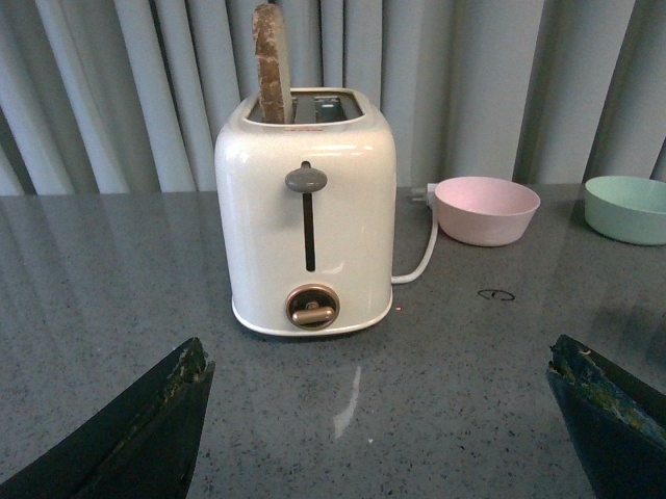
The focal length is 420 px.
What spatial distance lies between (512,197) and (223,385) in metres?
0.40

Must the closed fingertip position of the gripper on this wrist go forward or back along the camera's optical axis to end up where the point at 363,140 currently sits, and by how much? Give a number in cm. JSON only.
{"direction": "forward", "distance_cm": 15.4}

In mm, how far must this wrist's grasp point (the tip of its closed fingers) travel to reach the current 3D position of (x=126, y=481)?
57

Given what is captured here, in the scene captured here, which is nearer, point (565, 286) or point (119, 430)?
point (119, 430)

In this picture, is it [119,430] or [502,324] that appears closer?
[119,430]

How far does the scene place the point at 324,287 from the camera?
11.26 inches

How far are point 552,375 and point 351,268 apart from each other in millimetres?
191

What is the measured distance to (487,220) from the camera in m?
0.43

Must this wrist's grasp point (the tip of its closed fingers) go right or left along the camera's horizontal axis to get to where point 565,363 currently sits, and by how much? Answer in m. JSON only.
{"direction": "right", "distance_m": 0.044}

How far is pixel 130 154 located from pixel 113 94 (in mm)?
85

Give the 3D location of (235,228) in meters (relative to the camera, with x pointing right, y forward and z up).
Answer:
(-0.064, 0.276, 0.018)

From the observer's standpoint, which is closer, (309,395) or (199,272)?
(309,395)

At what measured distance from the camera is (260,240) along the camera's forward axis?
0.27 m

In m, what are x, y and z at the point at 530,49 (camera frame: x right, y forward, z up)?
(0.254, 0.529, 0.266)

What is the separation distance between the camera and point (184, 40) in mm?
504

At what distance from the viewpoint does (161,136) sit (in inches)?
22.47

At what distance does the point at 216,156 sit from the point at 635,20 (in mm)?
582

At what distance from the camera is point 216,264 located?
0.43 metres

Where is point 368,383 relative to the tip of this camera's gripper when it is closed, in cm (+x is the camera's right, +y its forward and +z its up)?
(1.6, 18.8, -6.8)

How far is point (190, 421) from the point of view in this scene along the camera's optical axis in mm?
89

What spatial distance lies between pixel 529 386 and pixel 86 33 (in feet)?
2.05

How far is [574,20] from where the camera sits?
52.7 cm

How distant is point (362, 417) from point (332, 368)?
0.155 feet

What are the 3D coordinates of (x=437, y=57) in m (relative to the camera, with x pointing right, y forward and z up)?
(0.142, 0.558, 0.268)

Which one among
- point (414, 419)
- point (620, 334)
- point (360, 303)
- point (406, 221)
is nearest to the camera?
point (414, 419)

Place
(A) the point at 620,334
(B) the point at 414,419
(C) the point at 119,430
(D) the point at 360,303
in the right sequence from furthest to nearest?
(A) the point at 620,334 > (D) the point at 360,303 > (B) the point at 414,419 > (C) the point at 119,430

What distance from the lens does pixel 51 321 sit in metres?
0.35
